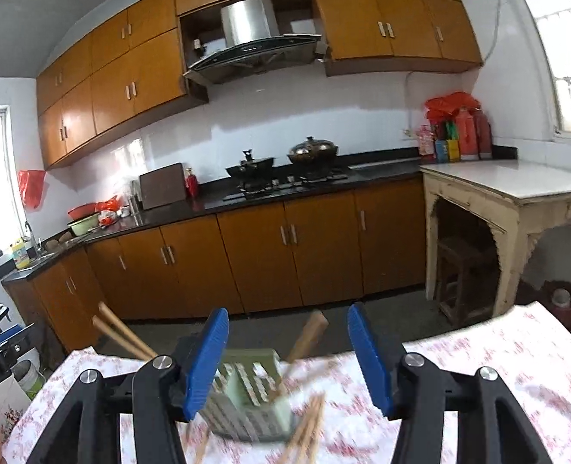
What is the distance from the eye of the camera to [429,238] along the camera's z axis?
1.337 m

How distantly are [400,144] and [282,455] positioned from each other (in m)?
1.999

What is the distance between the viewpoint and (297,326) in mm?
1520

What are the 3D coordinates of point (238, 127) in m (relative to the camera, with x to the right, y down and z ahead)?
(-0.349, -0.772, 1.843)

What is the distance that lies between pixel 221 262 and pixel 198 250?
6.07 inches

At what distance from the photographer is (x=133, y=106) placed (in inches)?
57.34

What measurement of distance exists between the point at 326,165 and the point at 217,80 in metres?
1.008

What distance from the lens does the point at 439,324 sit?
1202 mm

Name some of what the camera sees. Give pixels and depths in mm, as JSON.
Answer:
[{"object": "green holder", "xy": [255, 376], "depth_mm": 321}, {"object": "gas stove", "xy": [290, 180], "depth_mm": 1568}]

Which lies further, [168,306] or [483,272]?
[168,306]

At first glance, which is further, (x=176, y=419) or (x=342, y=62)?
(x=342, y=62)

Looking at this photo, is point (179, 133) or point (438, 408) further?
point (179, 133)

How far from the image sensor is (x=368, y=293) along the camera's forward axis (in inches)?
61.99

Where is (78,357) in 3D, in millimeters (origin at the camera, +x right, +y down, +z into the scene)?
(-587, 343, 511)

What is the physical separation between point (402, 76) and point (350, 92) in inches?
18.02

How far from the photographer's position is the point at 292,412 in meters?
0.331

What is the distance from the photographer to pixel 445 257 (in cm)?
111.9

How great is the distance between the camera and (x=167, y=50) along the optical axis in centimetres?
132.5
